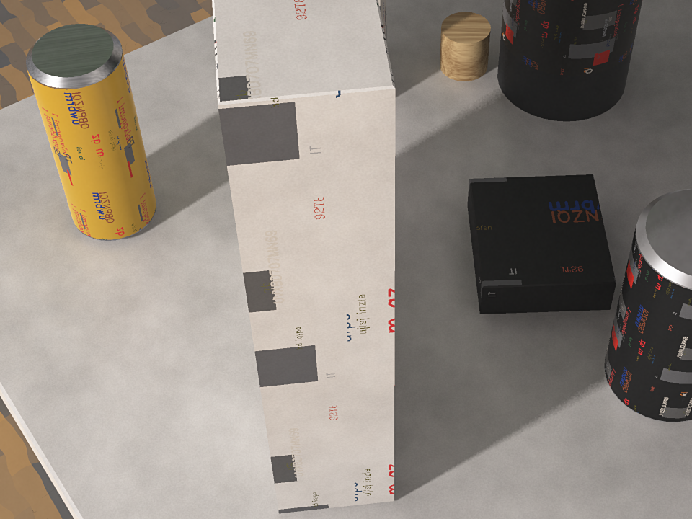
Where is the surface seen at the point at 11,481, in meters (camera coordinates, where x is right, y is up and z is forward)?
(-0.414, -0.275, 1.492)

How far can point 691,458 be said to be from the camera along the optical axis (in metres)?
0.641

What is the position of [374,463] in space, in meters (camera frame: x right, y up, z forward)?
(0.014, -0.101, 0.598)

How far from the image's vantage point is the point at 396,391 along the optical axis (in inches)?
26.55

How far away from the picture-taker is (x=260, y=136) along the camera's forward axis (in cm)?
42.0

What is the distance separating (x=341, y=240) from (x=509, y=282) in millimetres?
242

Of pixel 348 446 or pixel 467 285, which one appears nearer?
pixel 348 446

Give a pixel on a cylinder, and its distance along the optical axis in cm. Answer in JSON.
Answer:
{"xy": [464, 46], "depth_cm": 81.3}

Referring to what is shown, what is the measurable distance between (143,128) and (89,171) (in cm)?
12.3

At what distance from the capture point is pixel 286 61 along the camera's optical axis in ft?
1.373

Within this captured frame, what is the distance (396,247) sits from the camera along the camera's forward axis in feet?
2.433

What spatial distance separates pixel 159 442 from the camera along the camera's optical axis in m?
0.657

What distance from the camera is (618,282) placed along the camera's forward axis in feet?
2.360

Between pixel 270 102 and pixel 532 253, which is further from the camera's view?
pixel 532 253

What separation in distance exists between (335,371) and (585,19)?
0.324m

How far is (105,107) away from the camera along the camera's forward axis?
26.31 inches

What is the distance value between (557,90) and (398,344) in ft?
0.702

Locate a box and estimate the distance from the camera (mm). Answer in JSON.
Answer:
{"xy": [315, 236], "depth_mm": 463}

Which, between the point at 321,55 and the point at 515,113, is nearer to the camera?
the point at 321,55
